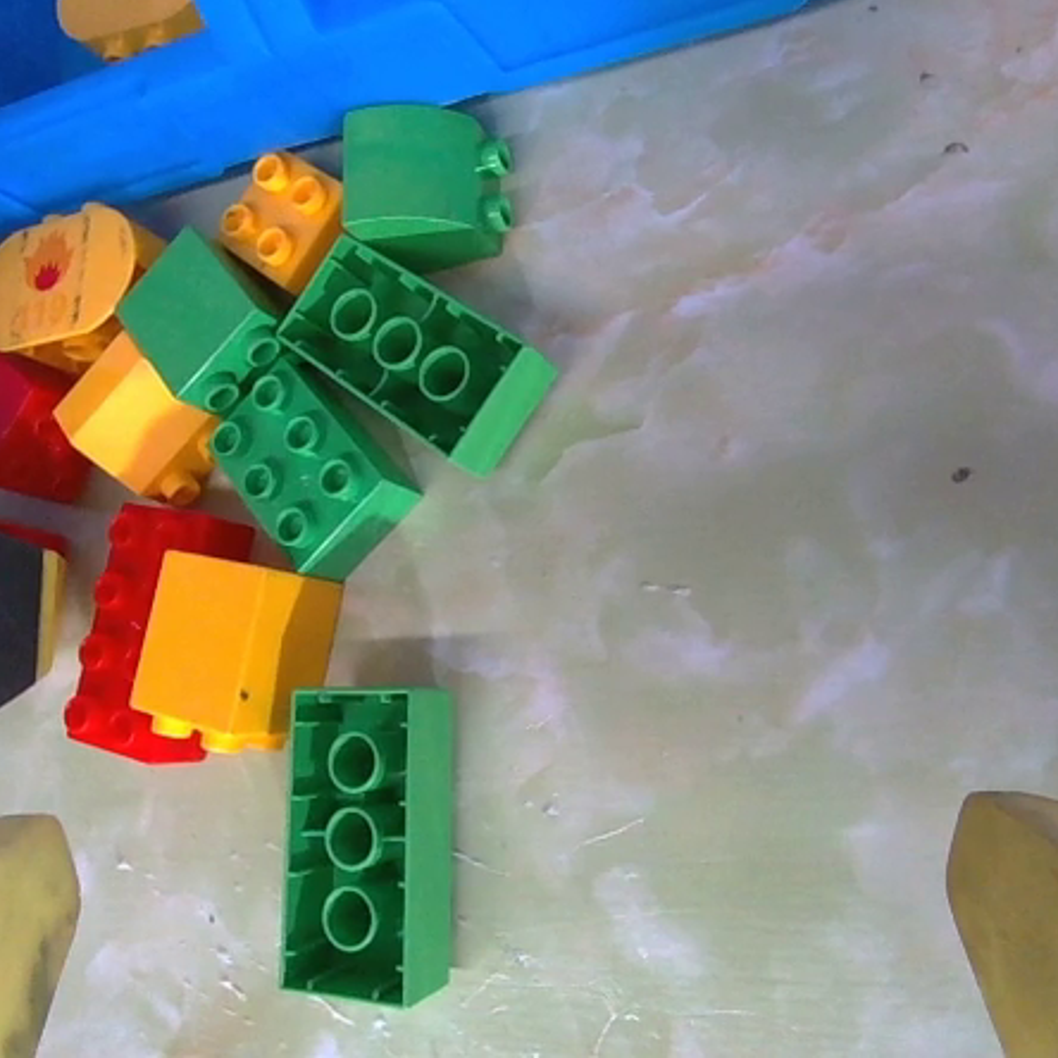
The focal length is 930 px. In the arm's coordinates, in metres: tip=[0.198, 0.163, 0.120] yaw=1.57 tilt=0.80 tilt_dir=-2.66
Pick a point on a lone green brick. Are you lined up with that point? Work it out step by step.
Lone green brick: pixel (365, 842)
Going straight down, the gripper lands at: (742, 787)
Error right in the picture ≈ -0.080 m
Error up in the picture ≈ -0.011 m
Picture right, in the arm's axes = (cos(yaw), sin(yaw)) = (cos(1.57), sin(1.57)) = (0.001, 1.000)
Picture up, in the arm's axes = (-sin(yaw), cos(yaw)) = (-1.000, 0.001)
Move = error right × picture right + error up × picture up = -0.080 × (0.001, 1.000) + (-0.011) × (-1.000, 0.001) = (0.011, -0.080) m
Target = tip + move = (0.198, 0.163) + (0.011, -0.080) = (0.209, 0.083) m
Length of the move = √(0.011² + (-0.080)²) = 0.081 m
Lined up (within 0.02 m)? 0.081 ≥ 0.02, so no
